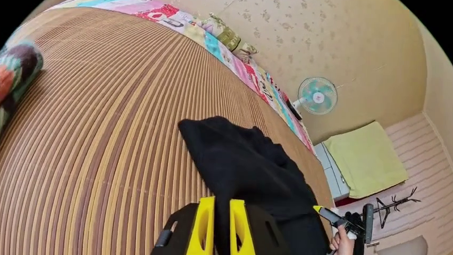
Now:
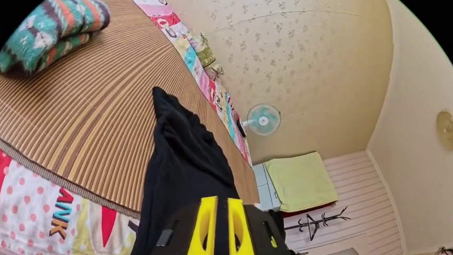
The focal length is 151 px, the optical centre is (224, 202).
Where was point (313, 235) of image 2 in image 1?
[384, 221]
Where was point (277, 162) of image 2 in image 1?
[337, 139]
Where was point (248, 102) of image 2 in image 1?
[294, 78]
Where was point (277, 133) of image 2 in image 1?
[333, 107]
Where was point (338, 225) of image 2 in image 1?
[408, 208]
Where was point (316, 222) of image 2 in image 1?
[387, 207]
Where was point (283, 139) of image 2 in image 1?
[340, 113]
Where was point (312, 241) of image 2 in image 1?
[383, 229]
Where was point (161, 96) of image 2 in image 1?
[197, 125]
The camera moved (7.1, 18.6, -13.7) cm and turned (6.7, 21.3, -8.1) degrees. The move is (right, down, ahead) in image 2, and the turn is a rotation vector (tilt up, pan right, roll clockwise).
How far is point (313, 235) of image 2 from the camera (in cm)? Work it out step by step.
Same point in image 1: (384, 221)
Lens distortion: too large to triangulate
Depth by eye ~ 192.7 cm
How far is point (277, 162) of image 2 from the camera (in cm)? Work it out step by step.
Same point in image 1: (337, 139)
Lens distortion: too large to triangulate
Depth by eye ~ 218.4 cm
